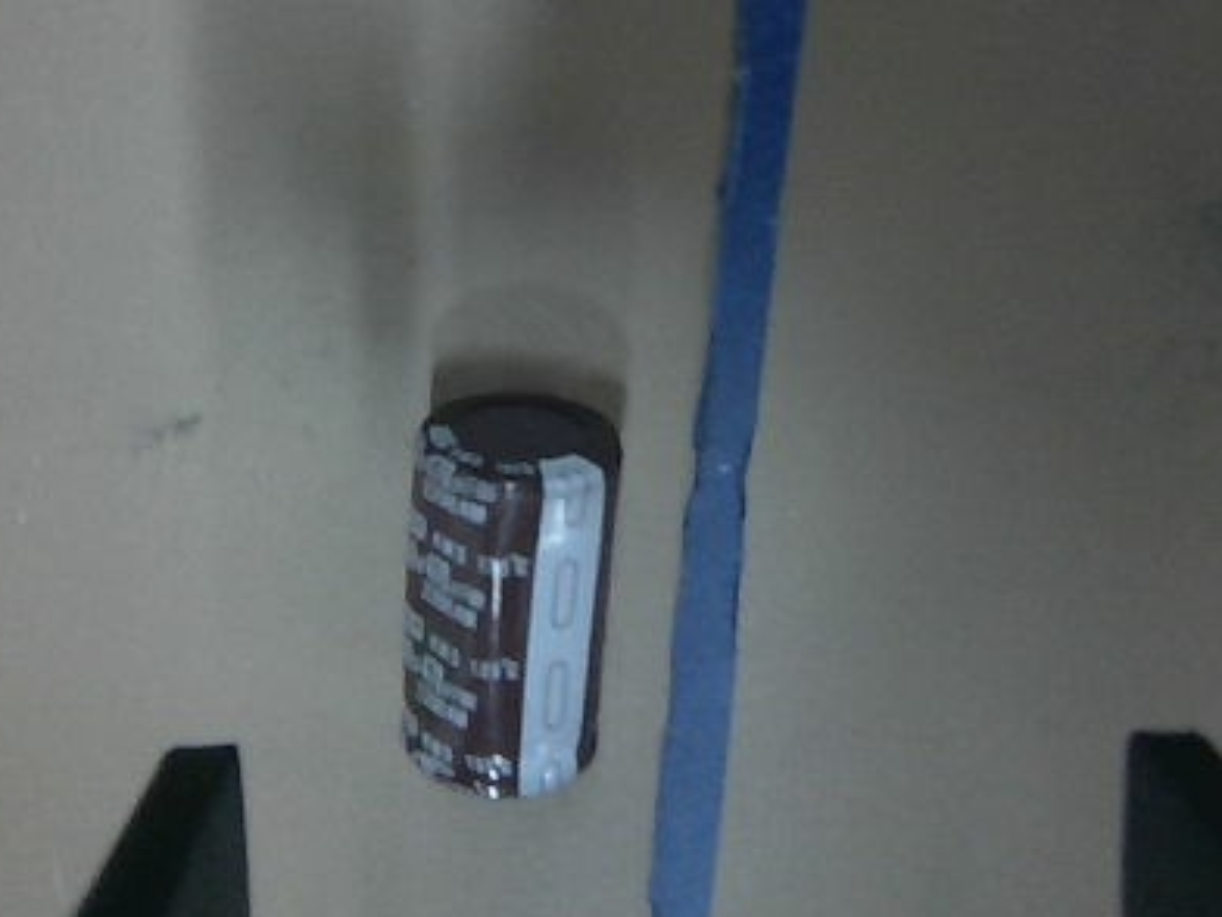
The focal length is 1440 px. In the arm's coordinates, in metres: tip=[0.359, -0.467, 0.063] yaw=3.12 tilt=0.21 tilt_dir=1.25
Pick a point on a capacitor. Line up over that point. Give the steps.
Capacitor: at (512, 469)
Going straight down, the gripper lands at: (666, 493)
Offset right in the image ≈ -0.021 m
Offset up in the image ≈ 0.017 m
Image right, in the arm's axes = (cos(yaw), sin(yaw)) = (cos(3.12), sin(3.12)) = (-1.000, 0.022)
Image up, in the arm's axes = (-sin(yaw), cos(yaw)) = (-0.022, -1.000)
Move = offset right × image right + offset up × image up = -0.021 × (-1.000, 0.022) + 0.017 × (-0.022, -1.000) = (0.021, -0.017) m
Target = tip + move = (0.359, -0.467) + (0.021, -0.017) = (0.380, -0.484) m
Length of the move = √(0.021² + (-0.017)²) = 0.027 m
Lined up before moving (within 0.02 m)? 0.027 ≥ 0.02, so no
